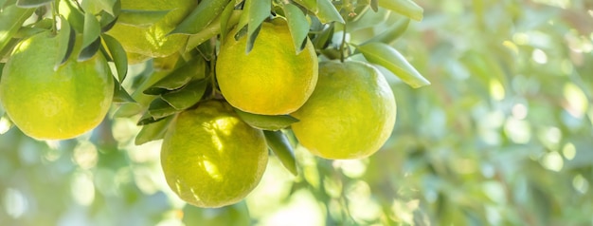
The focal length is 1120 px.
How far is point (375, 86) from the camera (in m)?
0.74
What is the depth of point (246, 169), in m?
0.73
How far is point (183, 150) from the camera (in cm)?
72.4
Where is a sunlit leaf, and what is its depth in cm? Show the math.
Position in the image: (393, 63)
Edge pixels: (364, 45), (427, 84)
Size in pixels = √((427 − 364)² + (84 − 45)²) = 74 px
Real size ≈ 5.0 cm
Depth = focal length × real size / size in pixels = 1120 × 5.0 / 74 = 75.7 cm
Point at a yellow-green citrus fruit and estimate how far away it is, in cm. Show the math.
Position in the image: (212, 156)
Edge pixels: (167, 132), (260, 179)
Size in pixels = √((260 − 167)² + (179 − 132)²) = 104 px
Real size ≈ 6.8 cm
Depth = focal length × real size / size in pixels = 1120 × 6.8 / 104 = 73.2 cm
